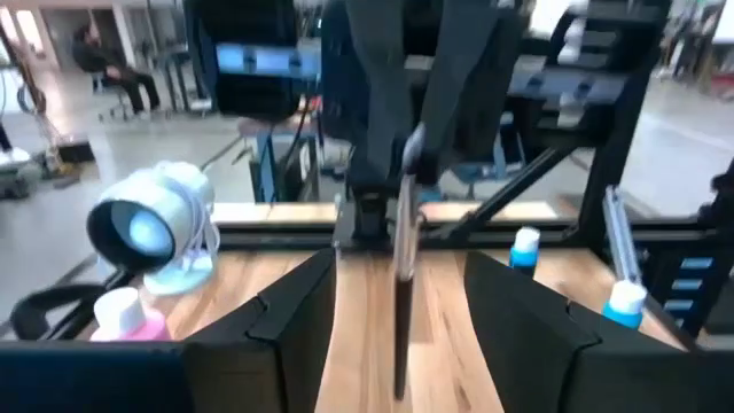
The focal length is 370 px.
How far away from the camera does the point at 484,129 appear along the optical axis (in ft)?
0.487

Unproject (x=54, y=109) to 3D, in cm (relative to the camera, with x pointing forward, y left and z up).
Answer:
(486.6, 417.4, 132.8)

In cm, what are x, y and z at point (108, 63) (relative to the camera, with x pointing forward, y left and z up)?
(515.5, 366.5, 205.1)

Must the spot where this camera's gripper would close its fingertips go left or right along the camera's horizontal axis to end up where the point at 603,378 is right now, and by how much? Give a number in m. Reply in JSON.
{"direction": "right", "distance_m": 0.023}

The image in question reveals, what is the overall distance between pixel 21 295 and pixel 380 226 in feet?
7.858

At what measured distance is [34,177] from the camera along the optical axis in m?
3.585

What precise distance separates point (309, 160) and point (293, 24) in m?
2.743

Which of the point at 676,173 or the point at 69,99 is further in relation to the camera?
the point at 69,99

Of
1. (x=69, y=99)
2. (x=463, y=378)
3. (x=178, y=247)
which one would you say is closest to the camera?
(x=463, y=378)

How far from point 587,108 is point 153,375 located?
0.611 ft

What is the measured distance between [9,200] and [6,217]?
425 millimetres

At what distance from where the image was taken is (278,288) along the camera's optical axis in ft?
0.258

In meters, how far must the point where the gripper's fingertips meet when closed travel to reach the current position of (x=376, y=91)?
0.056

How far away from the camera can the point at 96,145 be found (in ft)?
14.880

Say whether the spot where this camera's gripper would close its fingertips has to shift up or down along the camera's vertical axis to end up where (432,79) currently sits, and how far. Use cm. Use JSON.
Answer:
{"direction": "up", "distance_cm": 5.7}

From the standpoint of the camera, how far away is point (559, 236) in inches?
24.73

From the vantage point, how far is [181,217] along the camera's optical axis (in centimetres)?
47.7

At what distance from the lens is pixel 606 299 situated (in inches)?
19.89

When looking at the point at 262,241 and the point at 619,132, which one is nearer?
the point at 619,132

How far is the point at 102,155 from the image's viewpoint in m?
4.253

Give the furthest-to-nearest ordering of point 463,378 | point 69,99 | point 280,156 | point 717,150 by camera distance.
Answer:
point 69,99, point 717,150, point 280,156, point 463,378

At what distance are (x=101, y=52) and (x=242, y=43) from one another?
21.317ft

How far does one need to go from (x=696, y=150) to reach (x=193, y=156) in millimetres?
4996

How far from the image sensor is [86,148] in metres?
4.011

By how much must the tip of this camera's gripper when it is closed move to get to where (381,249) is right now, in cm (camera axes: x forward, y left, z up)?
(50.3, -1.0, -4.6)

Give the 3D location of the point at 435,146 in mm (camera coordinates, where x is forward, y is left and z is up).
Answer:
(91, -16, 15)

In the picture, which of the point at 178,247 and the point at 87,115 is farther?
the point at 87,115
